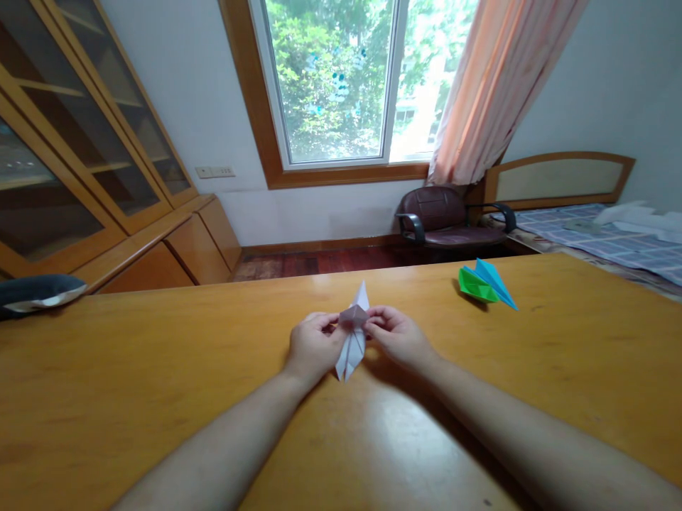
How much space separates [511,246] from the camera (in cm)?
151.2

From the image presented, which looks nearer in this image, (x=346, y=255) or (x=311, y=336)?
(x=311, y=336)

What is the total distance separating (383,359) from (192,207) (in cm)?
142.3

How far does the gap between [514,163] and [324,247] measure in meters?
1.537

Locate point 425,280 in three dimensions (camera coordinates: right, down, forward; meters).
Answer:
(0.204, 0.080, 0.564)

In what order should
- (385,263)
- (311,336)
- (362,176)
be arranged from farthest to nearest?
(385,263), (362,176), (311,336)

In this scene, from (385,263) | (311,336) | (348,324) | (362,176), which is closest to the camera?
(311,336)

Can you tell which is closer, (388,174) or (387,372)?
(387,372)

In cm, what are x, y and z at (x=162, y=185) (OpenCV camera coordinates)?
(-95.9, -50.2, 111.8)

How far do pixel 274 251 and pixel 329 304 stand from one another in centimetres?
156.1

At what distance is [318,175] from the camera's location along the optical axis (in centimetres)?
156.8

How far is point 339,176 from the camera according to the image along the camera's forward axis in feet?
5.255

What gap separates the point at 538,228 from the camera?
1494 mm

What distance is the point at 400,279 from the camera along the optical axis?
0.569m

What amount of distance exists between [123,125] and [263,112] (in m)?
0.699

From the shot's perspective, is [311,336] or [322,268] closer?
[311,336]

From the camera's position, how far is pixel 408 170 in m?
1.685

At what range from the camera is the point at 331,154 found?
5.080 m

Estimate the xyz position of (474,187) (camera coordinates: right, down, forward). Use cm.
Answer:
(100.7, -68.7, 177.4)

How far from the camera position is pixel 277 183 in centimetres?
156.1

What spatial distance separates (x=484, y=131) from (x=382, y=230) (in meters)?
1.025

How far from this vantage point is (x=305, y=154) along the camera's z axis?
501.7 centimetres

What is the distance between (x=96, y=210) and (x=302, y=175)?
1.153m
